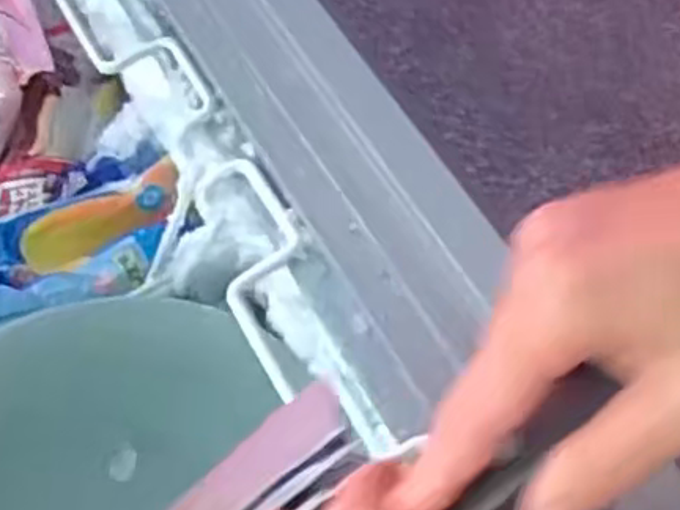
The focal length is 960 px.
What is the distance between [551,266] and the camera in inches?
9.63

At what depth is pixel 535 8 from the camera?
4.884 feet

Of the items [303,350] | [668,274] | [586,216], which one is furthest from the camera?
[303,350]

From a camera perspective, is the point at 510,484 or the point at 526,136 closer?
the point at 510,484

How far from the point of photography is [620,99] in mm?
1463

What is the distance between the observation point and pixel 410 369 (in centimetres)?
43.0

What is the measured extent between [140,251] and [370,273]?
0.22 metres

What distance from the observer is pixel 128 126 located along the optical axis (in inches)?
25.21

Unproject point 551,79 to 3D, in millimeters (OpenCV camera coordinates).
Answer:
(327, -270, 1434)

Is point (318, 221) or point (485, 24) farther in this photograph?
point (485, 24)

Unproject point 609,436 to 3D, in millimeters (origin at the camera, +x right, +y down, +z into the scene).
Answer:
(70, 47, 247)

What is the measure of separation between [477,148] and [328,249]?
102.0 centimetres

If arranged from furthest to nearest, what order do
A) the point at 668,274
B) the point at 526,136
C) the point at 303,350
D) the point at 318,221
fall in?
the point at 526,136 → the point at 303,350 → the point at 318,221 → the point at 668,274

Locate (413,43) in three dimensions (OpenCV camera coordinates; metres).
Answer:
(0.120, -0.346, 1.534)

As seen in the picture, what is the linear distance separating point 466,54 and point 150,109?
3.271 feet

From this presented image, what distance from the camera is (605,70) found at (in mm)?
1458

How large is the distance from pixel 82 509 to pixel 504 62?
3.363ft

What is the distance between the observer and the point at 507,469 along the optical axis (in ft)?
0.90

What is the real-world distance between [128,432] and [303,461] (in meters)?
0.28

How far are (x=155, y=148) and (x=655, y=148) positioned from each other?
40.74 inches

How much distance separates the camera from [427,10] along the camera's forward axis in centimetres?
154.8

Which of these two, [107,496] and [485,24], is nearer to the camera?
[107,496]

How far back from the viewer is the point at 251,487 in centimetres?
35.5
